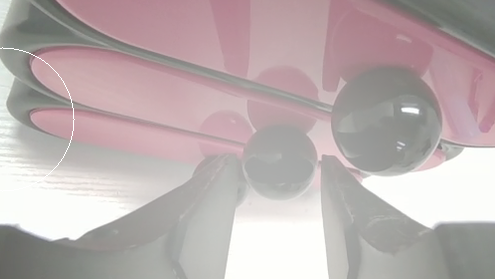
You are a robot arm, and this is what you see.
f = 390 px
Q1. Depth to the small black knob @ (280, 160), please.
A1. 5.7 in.

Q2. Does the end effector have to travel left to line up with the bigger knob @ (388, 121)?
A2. No.

